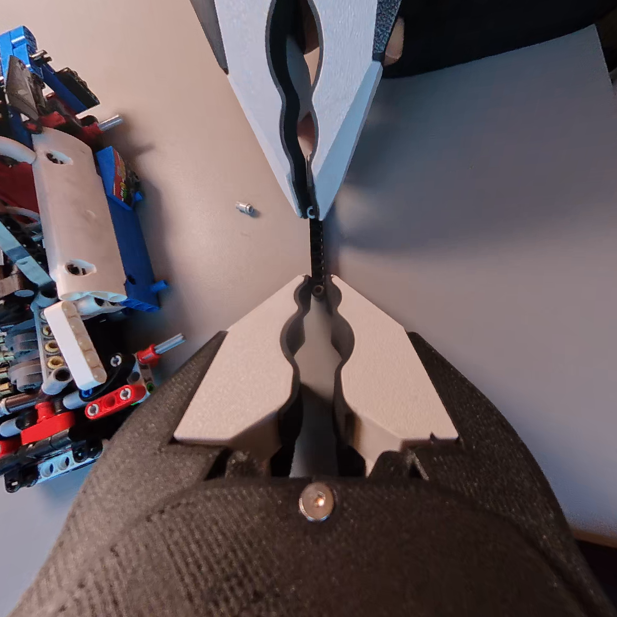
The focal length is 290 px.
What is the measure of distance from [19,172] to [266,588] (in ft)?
0.646

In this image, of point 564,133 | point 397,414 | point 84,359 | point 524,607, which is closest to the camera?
point 524,607

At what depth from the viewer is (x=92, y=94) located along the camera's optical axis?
197mm

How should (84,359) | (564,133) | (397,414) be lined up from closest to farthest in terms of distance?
1. (397,414)
2. (84,359)
3. (564,133)

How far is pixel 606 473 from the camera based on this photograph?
11.7 centimetres

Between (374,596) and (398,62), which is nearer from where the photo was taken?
(374,596)

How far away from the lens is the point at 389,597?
0.040 m

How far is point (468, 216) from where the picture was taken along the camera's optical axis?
151 millimetres

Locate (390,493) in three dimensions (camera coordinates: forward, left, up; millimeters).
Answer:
(51, -15, -33)

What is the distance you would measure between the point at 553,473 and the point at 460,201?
0.446 feet

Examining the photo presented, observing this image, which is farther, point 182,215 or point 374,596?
point 182,215

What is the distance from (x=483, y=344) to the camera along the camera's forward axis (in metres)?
0.136

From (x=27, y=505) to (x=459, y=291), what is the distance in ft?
0.814

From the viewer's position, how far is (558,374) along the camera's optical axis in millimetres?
128

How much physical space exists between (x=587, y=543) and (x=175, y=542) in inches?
6.15

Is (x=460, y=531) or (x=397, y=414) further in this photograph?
(x=397, y=414)

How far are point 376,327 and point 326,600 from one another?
0.070 m

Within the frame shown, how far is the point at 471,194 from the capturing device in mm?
154

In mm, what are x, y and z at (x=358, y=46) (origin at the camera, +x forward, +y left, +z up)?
(99, -18, 92)

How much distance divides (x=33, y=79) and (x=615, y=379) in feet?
1.065

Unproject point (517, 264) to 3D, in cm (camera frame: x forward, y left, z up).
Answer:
(14.2, -10.7, 2.3)

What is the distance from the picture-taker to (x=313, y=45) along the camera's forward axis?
0.157 meters

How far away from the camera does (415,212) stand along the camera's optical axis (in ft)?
0.514
